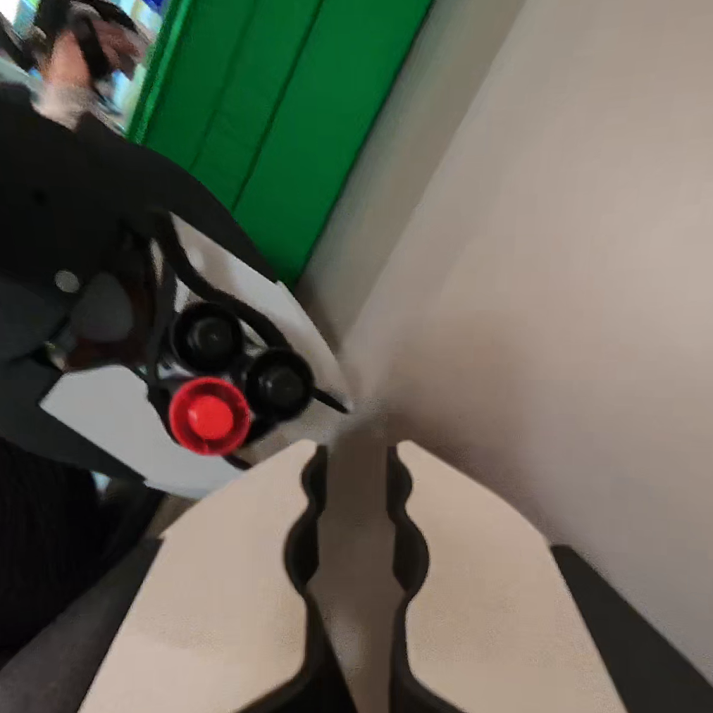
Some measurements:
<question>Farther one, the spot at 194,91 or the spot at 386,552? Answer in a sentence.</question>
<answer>Of the spot at 194,91 and the spot at 386,552, the one farther from the camera is the spot at 194,91.</answer>
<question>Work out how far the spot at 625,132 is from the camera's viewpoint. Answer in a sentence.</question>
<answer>The camera sees the spot at 625,132 at a depth of 17.5 centimeters.</answer>
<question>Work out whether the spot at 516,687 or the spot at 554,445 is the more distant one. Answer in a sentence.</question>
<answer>Seen from the camera, of the spot at 516,687 and the spot at 554,445 the further one is the spot at 554,445.</answer>
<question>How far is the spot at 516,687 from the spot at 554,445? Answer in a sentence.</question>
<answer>The vector from the spot at 516,687 to the spot at 554,445 has a length of 9.2 centimeters.</answer>
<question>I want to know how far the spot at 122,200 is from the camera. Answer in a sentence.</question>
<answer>The depth of the spot at 122,200 is 18.4 centimeters.</answer>
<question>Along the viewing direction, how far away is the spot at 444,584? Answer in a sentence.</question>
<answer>In camera coordinates, the spot at 444,584 has a depth of 8.2 centimeters.</answer>
